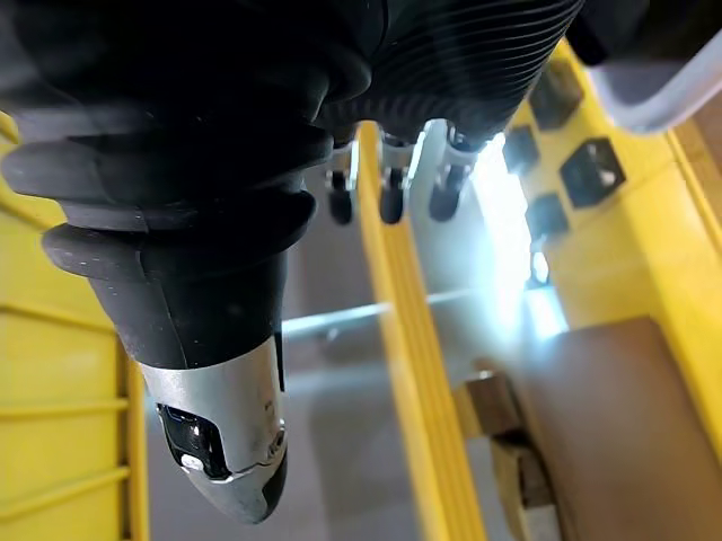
Is the spot at (709, 55) less than 10 centimetres out from the lens? (Y/N) -> N.
What is the depth value of the spot at (518, 52) (centimetres)? -> The depth is 8.3 centimetres.
What is the depth value of the spot at (217, 381) (centimetres)? -> Somewhere near 6.7 centimetres.
Relative to the camera, is the spot at (615, 156) nearer than the spot at (464, 60)? (Y/N) -> N.
What is the Euclidean distance between the spot at (709, 55) and the spot at (464, 60) (centimetres)? -> Estimated: 27.1 centimetres.
